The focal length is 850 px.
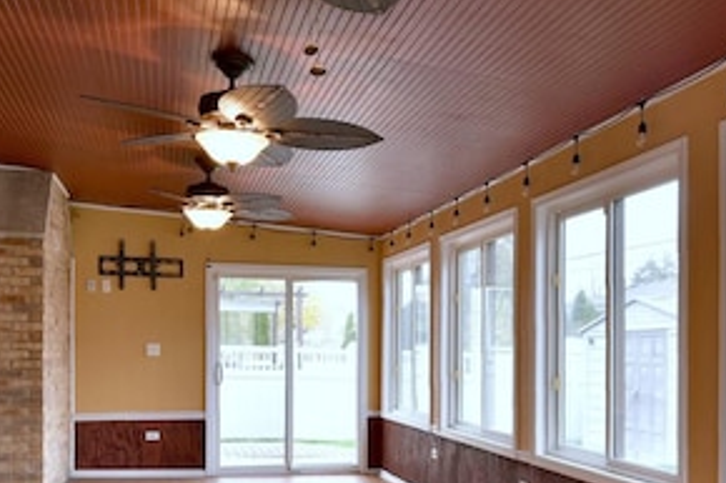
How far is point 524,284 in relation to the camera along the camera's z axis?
18.0ft

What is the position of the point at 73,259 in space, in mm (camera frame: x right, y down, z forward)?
(-2774, 192, 8338)

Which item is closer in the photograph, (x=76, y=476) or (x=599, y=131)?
(x=599, y=131)

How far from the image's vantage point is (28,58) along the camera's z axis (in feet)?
13.5

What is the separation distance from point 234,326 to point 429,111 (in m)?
4.67

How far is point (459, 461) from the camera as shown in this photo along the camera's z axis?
254 inches

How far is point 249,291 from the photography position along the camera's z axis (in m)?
8.79

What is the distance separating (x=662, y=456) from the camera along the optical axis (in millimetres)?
4044

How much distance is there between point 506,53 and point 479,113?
2.92 ft

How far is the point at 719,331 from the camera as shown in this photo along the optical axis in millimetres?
3496

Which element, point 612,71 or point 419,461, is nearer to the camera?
point 612,71

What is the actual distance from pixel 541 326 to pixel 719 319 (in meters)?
1.84

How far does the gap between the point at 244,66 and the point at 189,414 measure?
17.3ft

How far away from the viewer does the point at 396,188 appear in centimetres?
665

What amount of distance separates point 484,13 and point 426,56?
21.0 inches

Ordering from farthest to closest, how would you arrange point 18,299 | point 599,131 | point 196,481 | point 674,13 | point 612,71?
1. point 196,481
2. point 18,299
3. point 599,131
4. point 612,71
5. point 674,13

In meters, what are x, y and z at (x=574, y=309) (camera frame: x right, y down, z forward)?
(1.29, 0.42, 5.09)

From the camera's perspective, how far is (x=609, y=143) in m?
4.56

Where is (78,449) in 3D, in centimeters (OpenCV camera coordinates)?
(-274, 202, 815)

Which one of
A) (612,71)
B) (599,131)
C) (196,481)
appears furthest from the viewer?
(196,481)

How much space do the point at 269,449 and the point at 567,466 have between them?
4564 millimetres

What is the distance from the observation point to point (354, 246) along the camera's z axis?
9080 millimetres

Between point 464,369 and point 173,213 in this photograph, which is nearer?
point 464,369
